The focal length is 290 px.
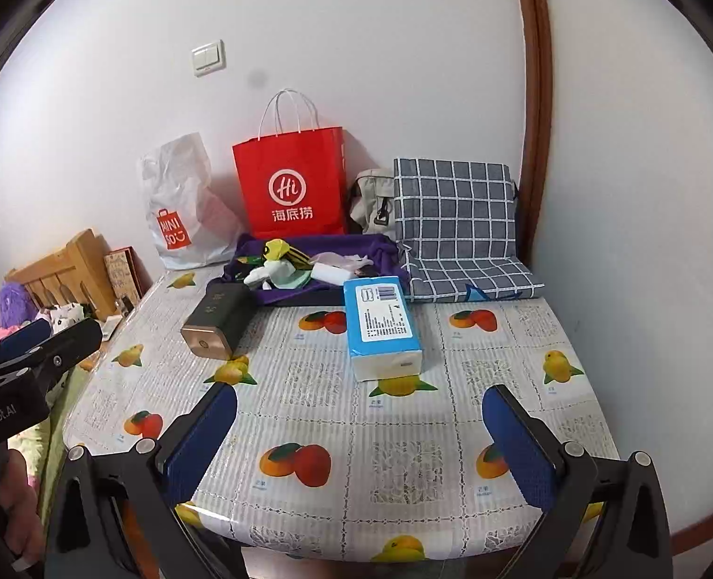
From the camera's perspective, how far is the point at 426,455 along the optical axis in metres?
0.278

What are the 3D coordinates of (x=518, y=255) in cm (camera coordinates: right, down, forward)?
(47.6, -10.5, 75.4)

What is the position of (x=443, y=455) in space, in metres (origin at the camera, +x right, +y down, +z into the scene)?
(0.098, 0.185, 0.275)

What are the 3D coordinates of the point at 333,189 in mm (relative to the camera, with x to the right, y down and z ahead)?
(-50, -216, 600)

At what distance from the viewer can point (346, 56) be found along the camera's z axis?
50.6 cm

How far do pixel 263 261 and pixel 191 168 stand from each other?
268mm

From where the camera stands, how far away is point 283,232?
2.173 ft

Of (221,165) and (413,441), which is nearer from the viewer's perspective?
(413,441)

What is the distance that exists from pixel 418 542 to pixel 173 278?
0.724 m

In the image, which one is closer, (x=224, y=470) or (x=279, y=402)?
(x=224, y=470)

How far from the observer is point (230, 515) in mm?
221

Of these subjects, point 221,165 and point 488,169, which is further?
point 221,165

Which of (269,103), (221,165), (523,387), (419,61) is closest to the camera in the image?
(523,387)

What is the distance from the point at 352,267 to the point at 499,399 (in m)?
0.417

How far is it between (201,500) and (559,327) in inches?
23.63

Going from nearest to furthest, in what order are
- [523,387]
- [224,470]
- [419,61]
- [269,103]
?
[224,470] → [523,387] → [419,61] → [269,103]

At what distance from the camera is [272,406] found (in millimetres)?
344

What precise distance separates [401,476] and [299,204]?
0.559 meters

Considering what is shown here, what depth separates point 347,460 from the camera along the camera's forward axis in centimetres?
28.2

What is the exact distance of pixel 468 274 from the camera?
525 mm

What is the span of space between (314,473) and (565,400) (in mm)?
342

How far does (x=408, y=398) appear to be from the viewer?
344mm

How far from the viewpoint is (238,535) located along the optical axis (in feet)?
0.679
